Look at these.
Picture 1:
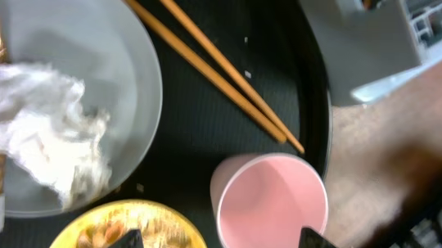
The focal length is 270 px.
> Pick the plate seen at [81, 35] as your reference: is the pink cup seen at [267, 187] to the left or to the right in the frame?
Right.
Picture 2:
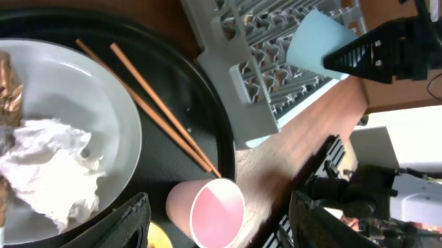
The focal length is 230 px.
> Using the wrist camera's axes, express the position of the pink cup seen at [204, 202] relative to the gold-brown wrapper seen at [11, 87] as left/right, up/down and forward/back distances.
16.8 cm to the right, 14.1 cm down and 10.4 cm forward.
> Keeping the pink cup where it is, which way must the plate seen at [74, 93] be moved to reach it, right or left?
Right.
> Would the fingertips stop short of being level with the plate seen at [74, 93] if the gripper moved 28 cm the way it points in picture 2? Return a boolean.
False
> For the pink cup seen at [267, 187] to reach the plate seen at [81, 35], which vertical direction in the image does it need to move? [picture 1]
Up.
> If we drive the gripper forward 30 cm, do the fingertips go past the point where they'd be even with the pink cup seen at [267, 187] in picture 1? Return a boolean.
True
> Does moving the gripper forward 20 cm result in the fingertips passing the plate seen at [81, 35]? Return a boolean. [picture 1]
True
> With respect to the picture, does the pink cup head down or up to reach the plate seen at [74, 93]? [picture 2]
Up.
